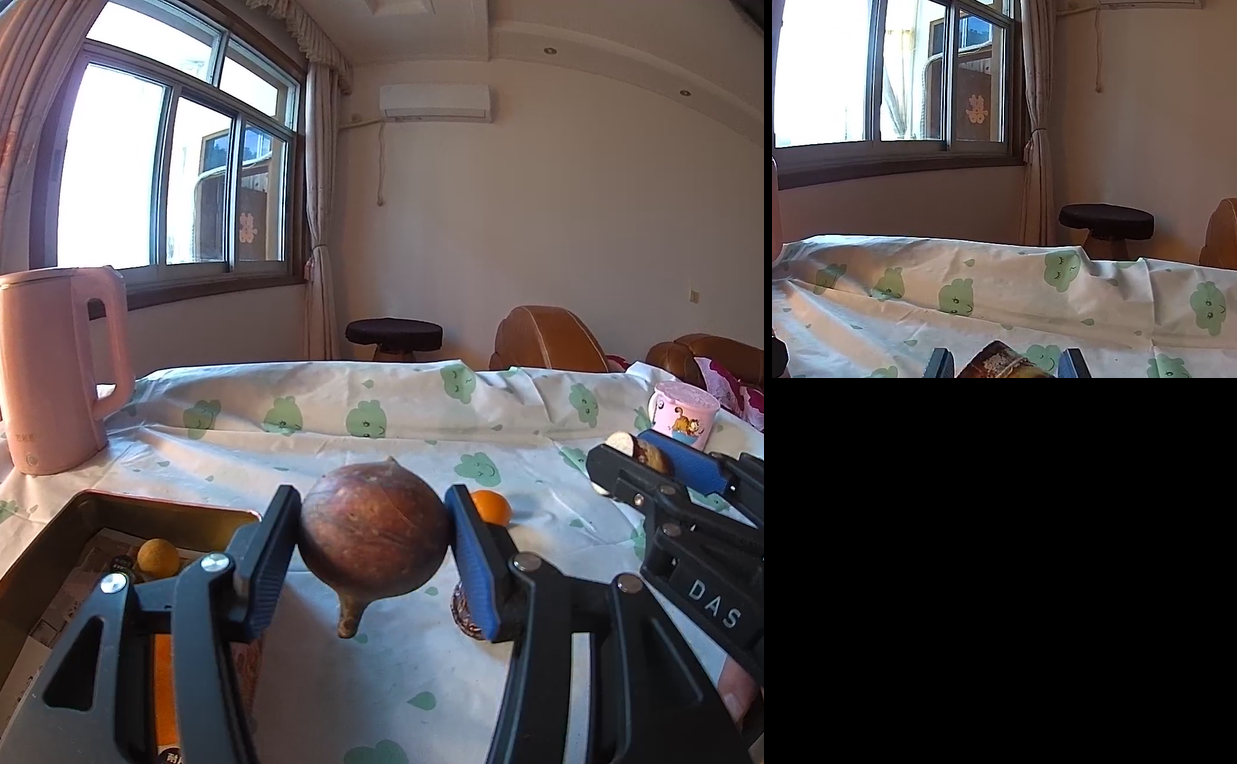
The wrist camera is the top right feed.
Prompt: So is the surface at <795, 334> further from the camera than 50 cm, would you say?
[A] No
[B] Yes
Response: A

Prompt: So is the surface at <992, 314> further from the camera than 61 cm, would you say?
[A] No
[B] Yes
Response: A

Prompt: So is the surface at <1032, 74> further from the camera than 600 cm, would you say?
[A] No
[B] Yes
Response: A

